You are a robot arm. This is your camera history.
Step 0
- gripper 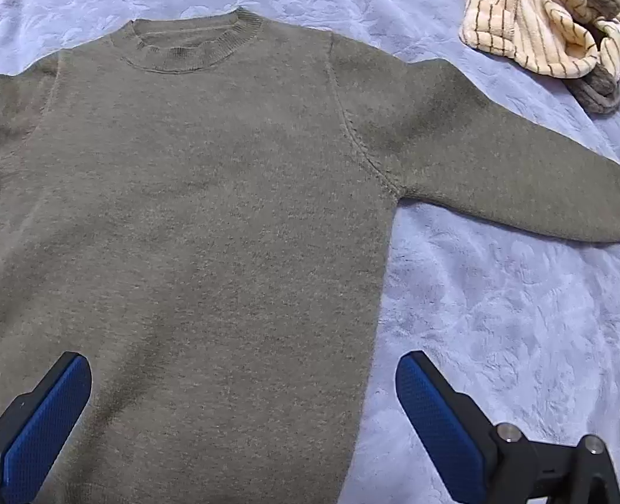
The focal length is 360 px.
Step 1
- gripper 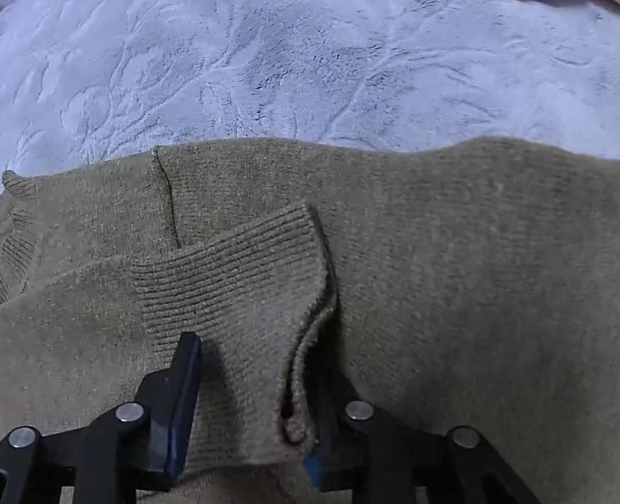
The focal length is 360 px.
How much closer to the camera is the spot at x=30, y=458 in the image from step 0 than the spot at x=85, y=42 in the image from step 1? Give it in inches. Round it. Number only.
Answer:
5
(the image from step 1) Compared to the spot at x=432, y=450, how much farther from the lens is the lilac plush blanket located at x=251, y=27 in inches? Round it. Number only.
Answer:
3
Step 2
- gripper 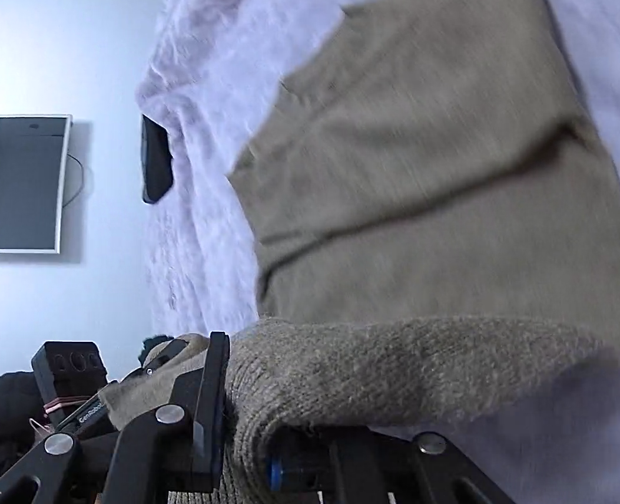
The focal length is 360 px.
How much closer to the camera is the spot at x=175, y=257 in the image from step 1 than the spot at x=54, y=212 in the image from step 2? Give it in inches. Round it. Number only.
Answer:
46
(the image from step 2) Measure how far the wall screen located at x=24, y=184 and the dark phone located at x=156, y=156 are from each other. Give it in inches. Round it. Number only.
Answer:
37
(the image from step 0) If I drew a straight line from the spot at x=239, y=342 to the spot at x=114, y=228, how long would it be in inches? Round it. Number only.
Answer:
6
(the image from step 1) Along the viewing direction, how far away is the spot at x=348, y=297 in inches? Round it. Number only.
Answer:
4
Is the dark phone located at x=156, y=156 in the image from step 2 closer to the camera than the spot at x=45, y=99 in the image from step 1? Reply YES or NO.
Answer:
NO
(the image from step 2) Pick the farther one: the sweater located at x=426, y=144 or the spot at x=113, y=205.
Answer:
spot at x=113, y=205
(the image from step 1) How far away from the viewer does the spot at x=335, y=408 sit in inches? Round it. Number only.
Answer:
3
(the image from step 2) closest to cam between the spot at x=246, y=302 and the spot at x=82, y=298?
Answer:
spot at x=246, y=302
